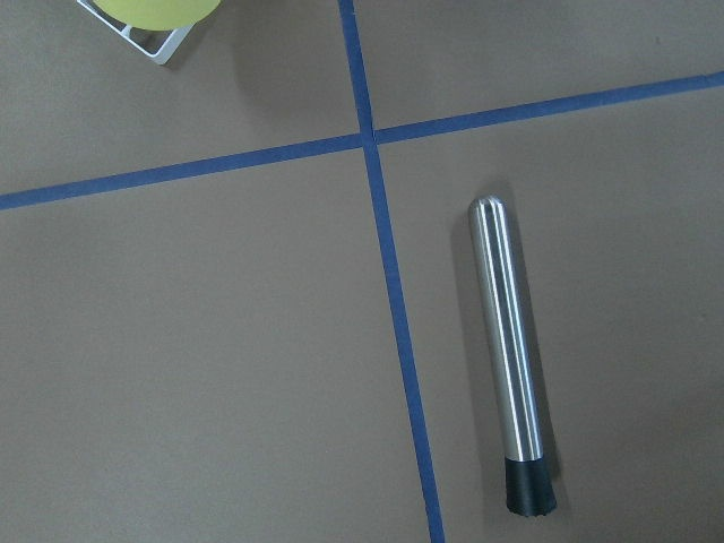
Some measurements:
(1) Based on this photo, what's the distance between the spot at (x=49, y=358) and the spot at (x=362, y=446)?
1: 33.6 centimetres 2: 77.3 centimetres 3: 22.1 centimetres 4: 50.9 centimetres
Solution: 3
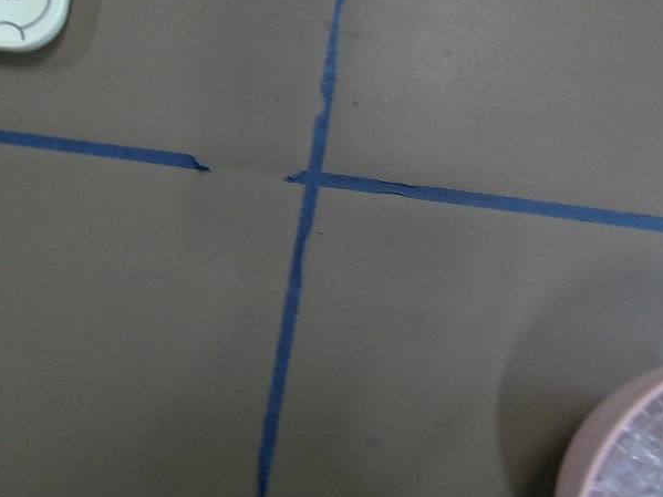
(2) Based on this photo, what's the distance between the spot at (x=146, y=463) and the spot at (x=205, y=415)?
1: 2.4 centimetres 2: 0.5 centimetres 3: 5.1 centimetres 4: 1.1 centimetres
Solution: 3
